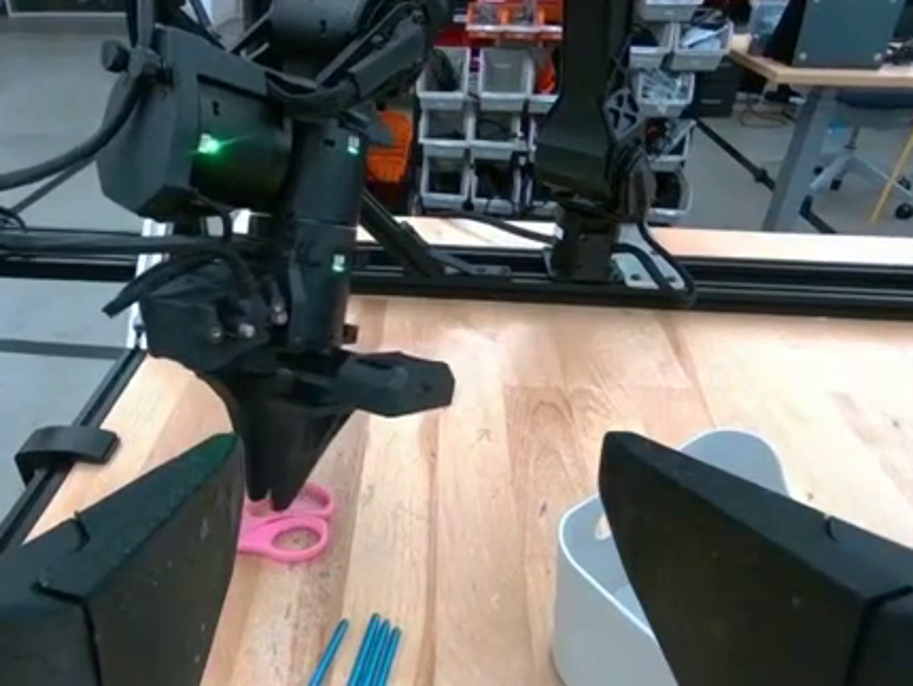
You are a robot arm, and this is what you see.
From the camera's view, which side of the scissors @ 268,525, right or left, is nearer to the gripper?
right
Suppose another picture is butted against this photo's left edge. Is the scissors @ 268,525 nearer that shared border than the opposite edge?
yes
